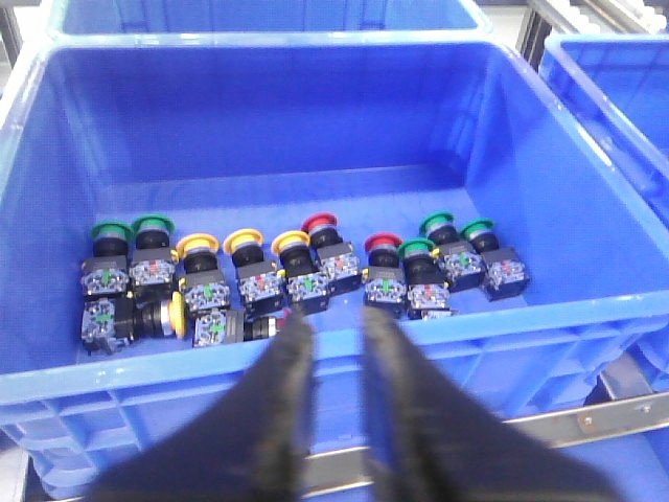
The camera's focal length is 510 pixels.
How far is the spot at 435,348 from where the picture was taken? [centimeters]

29.1 cm

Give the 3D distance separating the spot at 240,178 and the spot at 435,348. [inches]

13.6 in

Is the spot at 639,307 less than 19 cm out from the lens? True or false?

false

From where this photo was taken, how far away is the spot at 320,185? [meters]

0.575 m

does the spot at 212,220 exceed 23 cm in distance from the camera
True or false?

true

